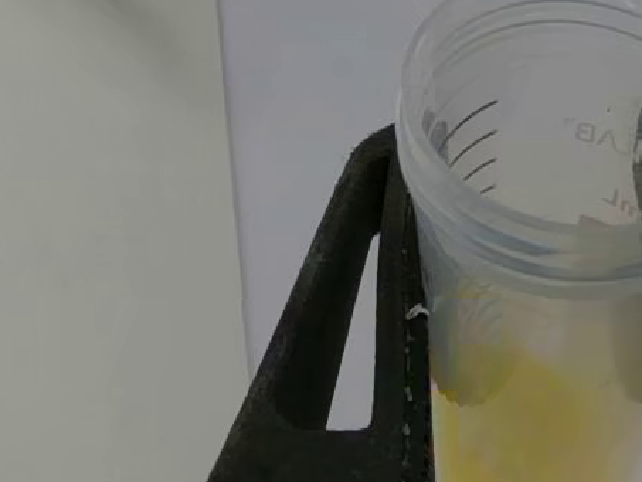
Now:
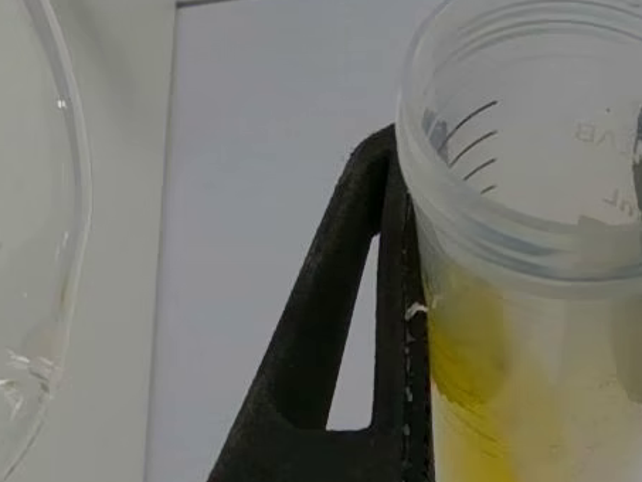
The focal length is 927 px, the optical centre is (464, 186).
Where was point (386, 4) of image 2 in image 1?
out of view
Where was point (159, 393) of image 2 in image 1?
[253, 337]
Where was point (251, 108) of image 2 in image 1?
[295, 48]
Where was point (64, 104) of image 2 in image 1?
[102, 80]
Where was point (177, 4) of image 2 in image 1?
out of view
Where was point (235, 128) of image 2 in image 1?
[284, 70]
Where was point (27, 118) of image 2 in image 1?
[64, 101]
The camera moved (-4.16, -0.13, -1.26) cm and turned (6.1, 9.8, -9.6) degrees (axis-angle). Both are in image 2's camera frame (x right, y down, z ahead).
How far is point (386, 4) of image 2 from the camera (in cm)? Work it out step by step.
Match in image 1: out of view, so can't triangulate
Estimated depth ≈ 41.6 cm
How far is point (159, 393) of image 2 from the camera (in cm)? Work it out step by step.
Match in image 1: (253, 337)
Lens distortion: small
Corrected for the turn = (253, 337) rotated by (-6.1, -9.8, 9.6) degrees = (38, 398)
Shift in x = 38 - 159 = -121 px
Pixels from centre = 38 - 464 = -426 px
Depth = (focal length · move right - pixels from centre · move ahead) / shift = (927 · (-4.16) - (-426) · (-1.26)) / (-121) = (-3856.32 - 536.76) / (-121) = -4393.08 / (-121) = 36.3 cm
